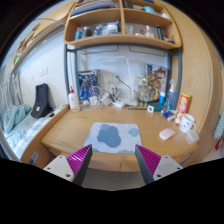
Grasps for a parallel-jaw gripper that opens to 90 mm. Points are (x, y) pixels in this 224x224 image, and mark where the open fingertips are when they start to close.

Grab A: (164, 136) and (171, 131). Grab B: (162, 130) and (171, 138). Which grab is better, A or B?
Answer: B

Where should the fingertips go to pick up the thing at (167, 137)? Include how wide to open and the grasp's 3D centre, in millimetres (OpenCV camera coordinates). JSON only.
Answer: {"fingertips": [[162, 130], [172, 138]], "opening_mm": 84, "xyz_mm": [302, 124, 399]}

